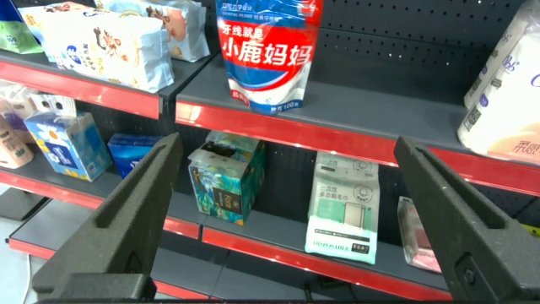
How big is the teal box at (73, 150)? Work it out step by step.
Real span ≈ 19.2 cm
Opposite edges: (55, 114), (88, 180)
Apparent span = √((88 - 55)² + (180 - 114)²) = 74 px
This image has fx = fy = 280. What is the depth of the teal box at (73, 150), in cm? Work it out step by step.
Distance from the camera = focal length · real span / apparent span = 280 · 19.2 / 74 = 72.6 cm
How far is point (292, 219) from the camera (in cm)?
75.8
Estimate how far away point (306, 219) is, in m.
0.76
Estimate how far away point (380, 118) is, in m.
0.45
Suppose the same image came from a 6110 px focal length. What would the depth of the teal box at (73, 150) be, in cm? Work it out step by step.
Distance from the camera = focal length · real span / apparent span = 6110 · 19.2 / 74 = 1585.3 cm
